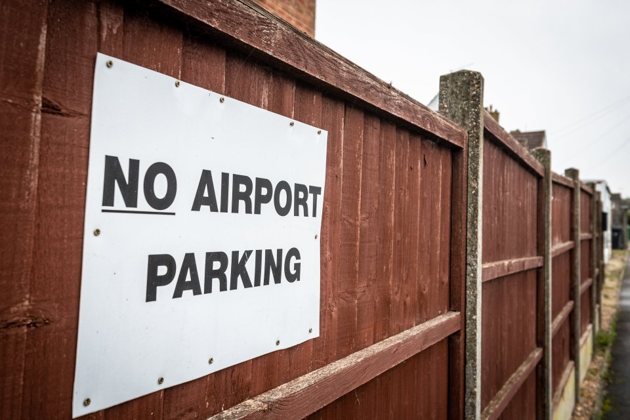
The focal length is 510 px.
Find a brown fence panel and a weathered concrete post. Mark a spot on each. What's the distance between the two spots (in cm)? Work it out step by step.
Brown fence panel: pixel (561, 282), depth ~ 407.6 cm
Weathered concrete post: pixel (576, 280), depth ~ 448.3 cm
Offset in the image plane ~ 33.3 cm
Depth offset = 448.3 - 407.6 = 40.7 cm
Total distance = sqrt(offset in the image plane**2 + depth offset**2) = sqrt(33.3**2 + 40.7**2) = 52.6 cm
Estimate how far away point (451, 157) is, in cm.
218.0
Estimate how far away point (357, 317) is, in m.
1.75
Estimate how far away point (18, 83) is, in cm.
126.0
